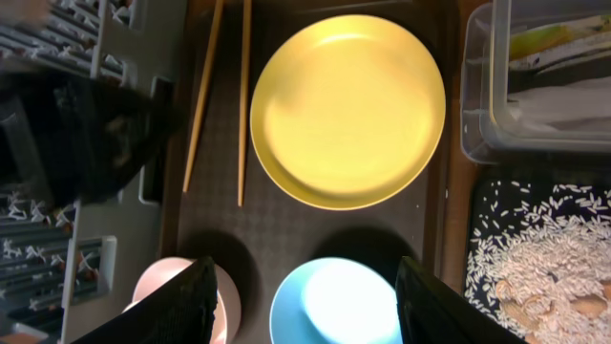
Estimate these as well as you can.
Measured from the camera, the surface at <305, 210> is 0.315 metres away.
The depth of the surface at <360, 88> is 0.303 metres.
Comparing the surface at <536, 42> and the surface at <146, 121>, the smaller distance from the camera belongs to the surface at <146, 121>.
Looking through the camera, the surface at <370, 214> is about 0.293 metres away.
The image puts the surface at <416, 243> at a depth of 0.277 metres.
